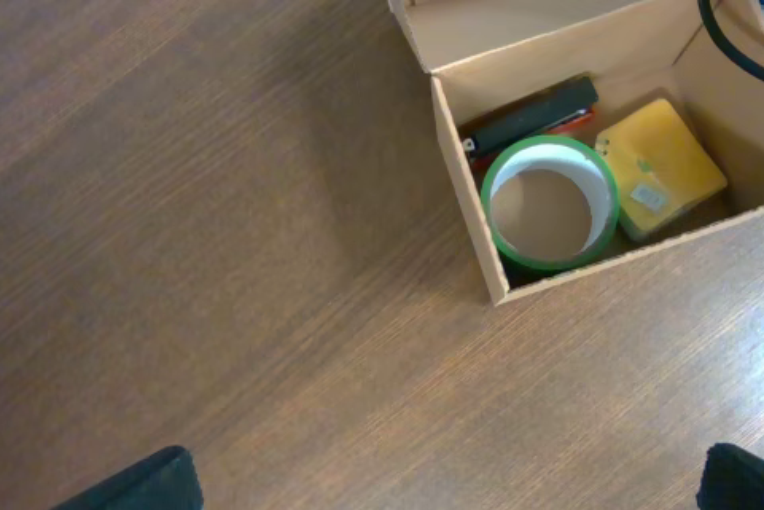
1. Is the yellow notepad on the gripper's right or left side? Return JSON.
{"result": "right"}
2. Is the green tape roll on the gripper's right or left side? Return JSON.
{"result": "right"}
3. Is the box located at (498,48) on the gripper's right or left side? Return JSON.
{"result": "right"}
